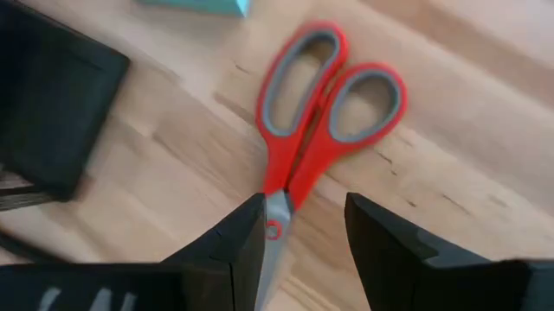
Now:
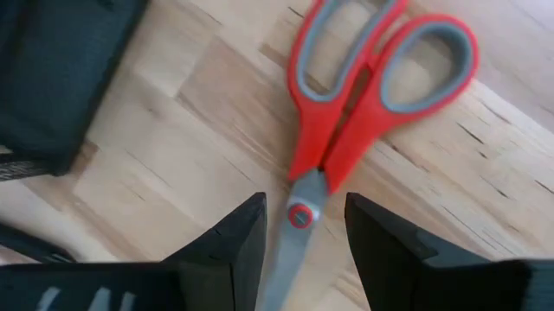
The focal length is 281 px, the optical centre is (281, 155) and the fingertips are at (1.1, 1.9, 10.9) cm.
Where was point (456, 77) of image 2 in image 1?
[388, 114]
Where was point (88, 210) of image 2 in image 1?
[88, 228]
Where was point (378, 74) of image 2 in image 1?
[327, 113]
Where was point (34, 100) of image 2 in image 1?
[45, 142]
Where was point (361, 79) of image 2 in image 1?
[312, 118]
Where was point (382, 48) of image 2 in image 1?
[329, 92]
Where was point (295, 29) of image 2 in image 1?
[257, 79]
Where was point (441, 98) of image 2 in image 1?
[376, 131]
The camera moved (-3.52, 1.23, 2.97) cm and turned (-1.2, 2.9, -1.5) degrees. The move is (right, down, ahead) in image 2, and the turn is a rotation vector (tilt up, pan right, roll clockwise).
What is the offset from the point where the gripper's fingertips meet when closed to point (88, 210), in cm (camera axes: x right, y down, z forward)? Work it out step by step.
Same point in image 1: (88, 228)
Lens distortion: small, but the point shifts too little to triangulate reliably
Estimated depth ≈ 14.7 cm
Right of the camera ≈ -10.3 cm
Down from the camera ≈ 2.9 cm
Offset = (right, down, depth) - fingertips = (-10.3, 2.9, 14.7) - (1.1, 1.9, 10.9) = (-11.4, 1.0, 3.8) cm
Would closing now pinch that exact spot? no
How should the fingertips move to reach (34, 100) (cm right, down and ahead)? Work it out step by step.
Same point in image 1: (45, 142)
Lens distortion: small
With the camera's turn undone = (45, 142) rotated by (1.2, -2.9, 1.5) degrees = (20, 129)
Shift in y = 129 - 100 = 29 px
Pixels from centre = 129 - 155 = -26 px
Depth = (focal length × move down - pixels from centre × move ahead) / shift = (281 × 1.23 - (-26) × 2.97) / 29 = (345.63 - (-77.22)) / 29 = 422.85 / 29 = 14.6 cm
Right of the camera ≈ -13.1 cm
Down from the camera ≈ -2.9 cm
Offset = (right, down, depth) - fingertips = (-13.1, -2.9, 14.6) - (1.1, 1.9, 10.9) = (-14.2, -4.8, 3.7) cm
Would closing now pinch that exact spot? no
